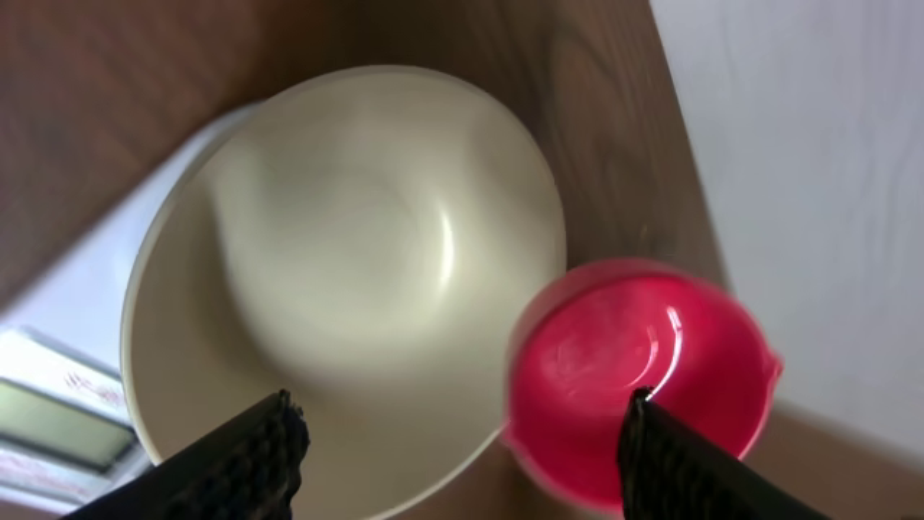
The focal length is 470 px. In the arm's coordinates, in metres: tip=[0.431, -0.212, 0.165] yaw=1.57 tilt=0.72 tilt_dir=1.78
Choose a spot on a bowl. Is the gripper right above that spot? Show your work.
Bowl: at (351, 253)
Where the gripper would land: (251, 261)
Error right in the image ≈ 0.043 m
Error up in the image ≈ -0.004 m
Image right, in the arm's axes = (cos(yaw), sin(yaw)) = (cos(1.57), sin(1.57)) = (0.001, 1.000)
Image up, in the arm's axes = (-sin(yaw), cos(yaw)) = (-1.000, 0.001)
Move = error right × image right + error up × image up = 0.043 × (0.001, 1.000) + (-0.004) × (-1.000, 0.001) = (0.004, 0.043) m
Goal = tip + move = (0.431, -0.212) + (0.004, 0.043) = (0.435, -0.169) m
Distance to move = √(0.004² + 0.043²) = 0.043 m
Lined up (within 0.02 m)? 0.043 ≥ 0.02, so no
